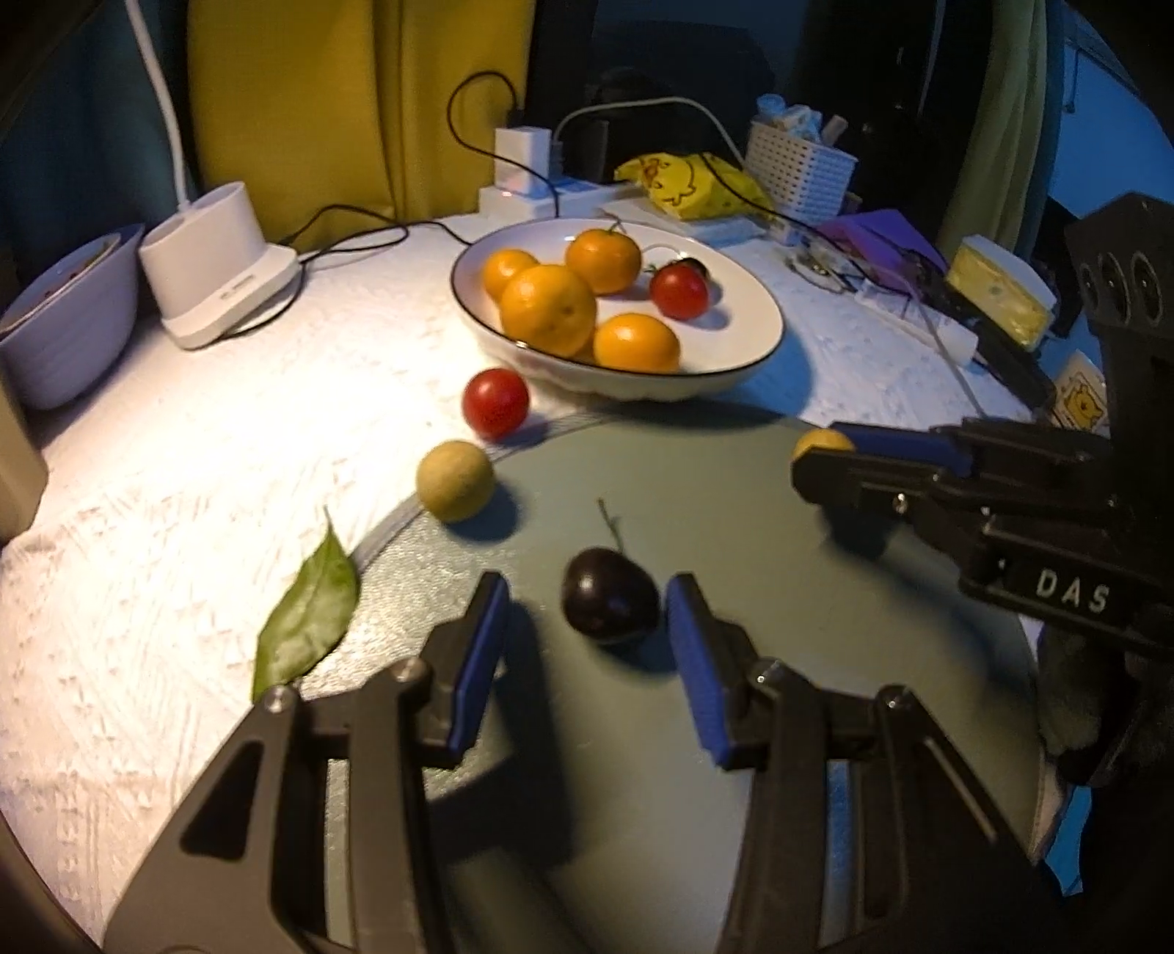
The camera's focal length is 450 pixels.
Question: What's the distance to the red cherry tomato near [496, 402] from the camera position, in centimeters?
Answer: 16.1 centimeters

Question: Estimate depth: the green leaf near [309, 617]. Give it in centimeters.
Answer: 11.5 centimeters

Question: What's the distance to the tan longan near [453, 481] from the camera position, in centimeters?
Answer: 13.2 centimeters

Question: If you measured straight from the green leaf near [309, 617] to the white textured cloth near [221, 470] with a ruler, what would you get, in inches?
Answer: 3.5 inches

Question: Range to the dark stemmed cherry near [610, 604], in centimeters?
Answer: 10.8 centimeters

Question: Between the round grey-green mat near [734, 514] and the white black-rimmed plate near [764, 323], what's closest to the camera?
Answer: the round grey-green mat

